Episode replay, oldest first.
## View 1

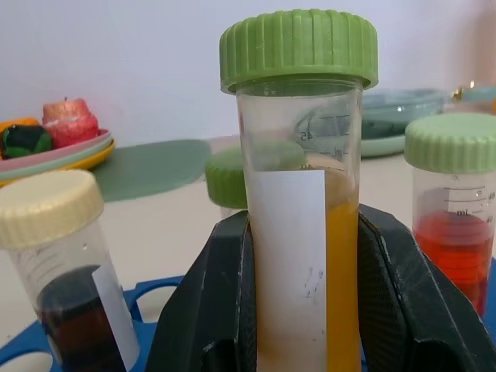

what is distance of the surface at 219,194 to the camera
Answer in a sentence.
I'd estimate 12 cm.

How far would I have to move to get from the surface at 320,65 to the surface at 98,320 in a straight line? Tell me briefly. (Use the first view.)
Straight line: 12 cm.

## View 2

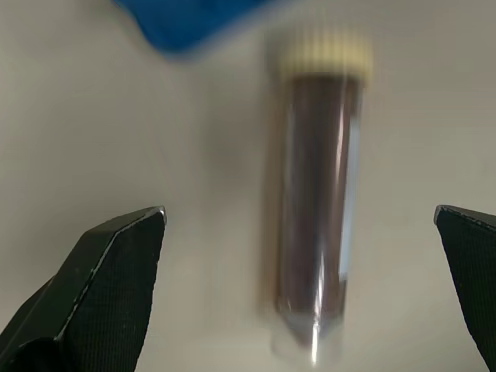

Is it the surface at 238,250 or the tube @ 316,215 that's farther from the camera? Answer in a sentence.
The surface at 238,250 is farther.

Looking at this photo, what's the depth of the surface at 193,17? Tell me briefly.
Estimated at 17 cm.

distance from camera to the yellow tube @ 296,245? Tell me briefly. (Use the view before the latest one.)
Maybe 8 cm.

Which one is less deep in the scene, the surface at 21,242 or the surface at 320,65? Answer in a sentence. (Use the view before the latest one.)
It's the surface at 320,65.

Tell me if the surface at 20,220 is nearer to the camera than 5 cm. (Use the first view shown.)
no

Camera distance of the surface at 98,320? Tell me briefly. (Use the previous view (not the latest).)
Approximately 14 cm.

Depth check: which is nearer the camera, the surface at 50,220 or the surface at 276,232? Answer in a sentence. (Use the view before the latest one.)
The surface at 276,232 is closest.

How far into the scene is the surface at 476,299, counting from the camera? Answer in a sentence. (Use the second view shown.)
The surface at 476,299 sits about 8 cm away.

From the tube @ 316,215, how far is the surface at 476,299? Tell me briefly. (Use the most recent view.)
Straight line: 7 cm.

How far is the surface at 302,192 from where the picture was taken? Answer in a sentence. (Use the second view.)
That's 15 cm.

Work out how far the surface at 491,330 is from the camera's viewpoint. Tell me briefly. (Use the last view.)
7 cm from the camera.

